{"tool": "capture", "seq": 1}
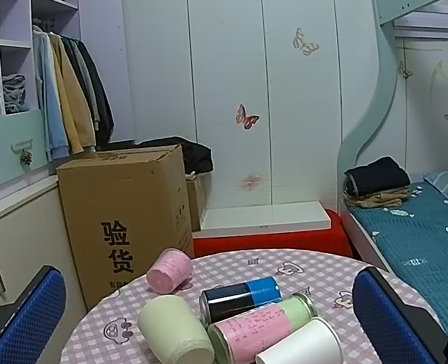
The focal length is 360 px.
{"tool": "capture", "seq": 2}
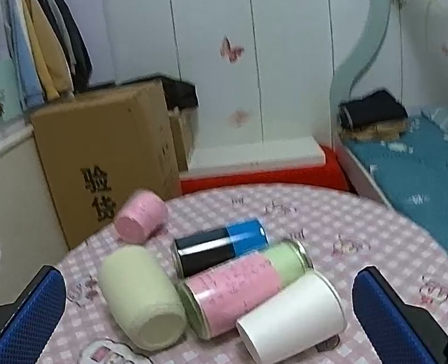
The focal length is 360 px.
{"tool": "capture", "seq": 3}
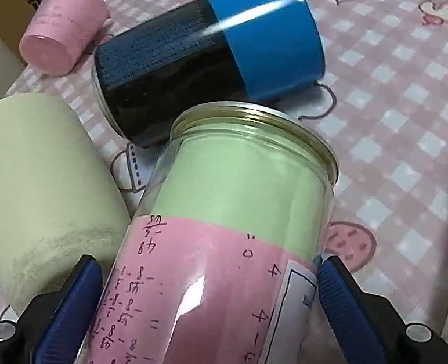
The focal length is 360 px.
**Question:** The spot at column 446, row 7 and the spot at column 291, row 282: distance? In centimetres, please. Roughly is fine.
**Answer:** Close to 23 cm.

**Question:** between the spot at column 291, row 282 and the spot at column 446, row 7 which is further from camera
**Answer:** The spot at column 446, row 7, it's more distant.

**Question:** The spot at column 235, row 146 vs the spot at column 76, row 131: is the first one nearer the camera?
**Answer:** yes

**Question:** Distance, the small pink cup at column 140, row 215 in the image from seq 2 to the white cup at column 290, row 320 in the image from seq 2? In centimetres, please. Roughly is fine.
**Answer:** The distance is about 31 cm.

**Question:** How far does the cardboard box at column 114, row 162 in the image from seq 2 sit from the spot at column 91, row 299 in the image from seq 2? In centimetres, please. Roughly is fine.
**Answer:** ~82 cm

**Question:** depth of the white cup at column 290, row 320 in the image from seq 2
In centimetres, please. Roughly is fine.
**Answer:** Approximately 29 cm.

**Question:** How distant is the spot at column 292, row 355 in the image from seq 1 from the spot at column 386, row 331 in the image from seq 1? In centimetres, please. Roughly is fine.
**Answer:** approx 32 cm

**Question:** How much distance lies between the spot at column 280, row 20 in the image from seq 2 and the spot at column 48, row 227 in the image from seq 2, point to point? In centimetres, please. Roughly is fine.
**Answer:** It comes to 141 cm.

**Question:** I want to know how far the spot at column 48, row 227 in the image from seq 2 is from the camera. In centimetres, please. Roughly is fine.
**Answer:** Somewhere near 124 cm.

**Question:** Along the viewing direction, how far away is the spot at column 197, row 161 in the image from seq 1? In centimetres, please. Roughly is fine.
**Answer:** 173 cm or so.

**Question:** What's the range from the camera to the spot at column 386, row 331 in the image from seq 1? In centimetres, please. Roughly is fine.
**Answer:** The camera is 9 cm from the spot at column 386, row 331 in the image from seq 1.

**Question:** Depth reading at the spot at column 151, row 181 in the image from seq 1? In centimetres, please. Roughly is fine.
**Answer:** Looks like 124 cm.

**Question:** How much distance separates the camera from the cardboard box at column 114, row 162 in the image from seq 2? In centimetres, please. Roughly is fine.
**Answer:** I'd estimate 119 cm.

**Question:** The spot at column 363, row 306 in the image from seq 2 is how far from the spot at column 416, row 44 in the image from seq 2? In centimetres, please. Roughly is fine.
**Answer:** Roughly 196 cm.

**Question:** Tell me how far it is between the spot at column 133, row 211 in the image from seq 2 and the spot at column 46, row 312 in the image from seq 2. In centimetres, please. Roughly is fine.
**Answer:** roughly 44 cm

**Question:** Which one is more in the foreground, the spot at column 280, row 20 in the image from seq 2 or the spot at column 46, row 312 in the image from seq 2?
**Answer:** It's the spot at column 46, row 312 in the image from seq 2.

